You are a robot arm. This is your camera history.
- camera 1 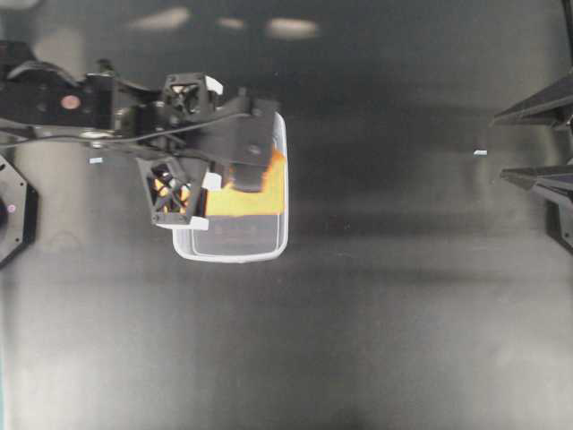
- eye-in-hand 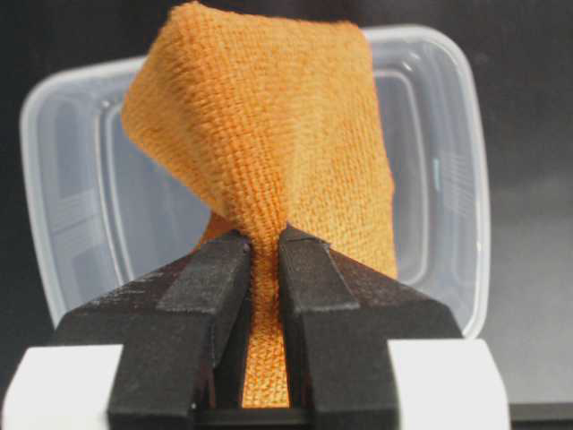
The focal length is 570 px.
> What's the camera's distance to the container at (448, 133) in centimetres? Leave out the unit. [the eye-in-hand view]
31.8
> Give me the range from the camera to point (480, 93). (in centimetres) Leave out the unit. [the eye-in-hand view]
32.4
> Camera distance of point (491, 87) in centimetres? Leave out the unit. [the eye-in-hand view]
32.4
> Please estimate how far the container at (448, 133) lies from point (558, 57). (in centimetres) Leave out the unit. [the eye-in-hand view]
7.6
